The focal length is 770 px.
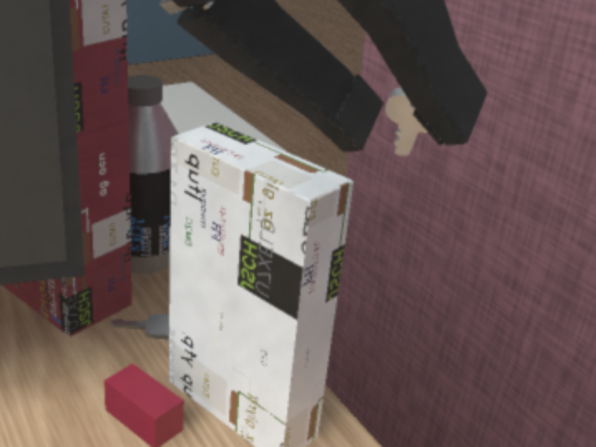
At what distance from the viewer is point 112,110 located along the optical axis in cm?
46.6

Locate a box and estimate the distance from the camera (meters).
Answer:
[254,283], 0.398 meters

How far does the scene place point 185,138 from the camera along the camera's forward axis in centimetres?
40.1

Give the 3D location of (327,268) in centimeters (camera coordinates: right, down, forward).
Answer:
(1.4, 2.2, 38.9)

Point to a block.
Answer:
[143,406]

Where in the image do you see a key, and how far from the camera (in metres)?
(151, 326), 0.527 metres

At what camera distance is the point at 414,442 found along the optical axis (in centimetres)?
103.2

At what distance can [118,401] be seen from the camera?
0.444 m

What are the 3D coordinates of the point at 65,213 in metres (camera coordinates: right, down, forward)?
(-0.119, -0.005, 0.387)

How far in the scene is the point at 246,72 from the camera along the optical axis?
27.7 centimetres

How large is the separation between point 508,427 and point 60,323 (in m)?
0.555

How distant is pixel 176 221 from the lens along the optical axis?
425mm

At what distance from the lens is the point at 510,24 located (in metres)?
0.761

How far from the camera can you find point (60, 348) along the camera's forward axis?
1.649 feet
